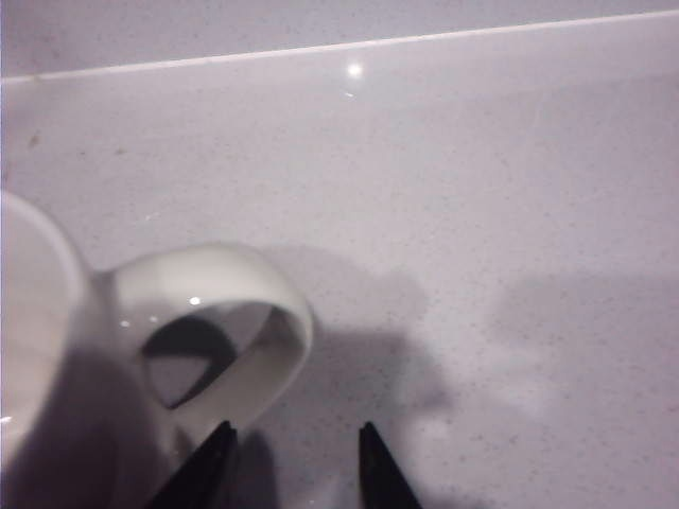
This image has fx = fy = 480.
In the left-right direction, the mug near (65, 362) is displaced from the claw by 1.3 in to the left.
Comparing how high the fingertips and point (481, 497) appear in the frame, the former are higher.
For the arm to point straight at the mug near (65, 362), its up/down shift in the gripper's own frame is 1.2 in up.
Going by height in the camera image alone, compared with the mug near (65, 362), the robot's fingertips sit lower.
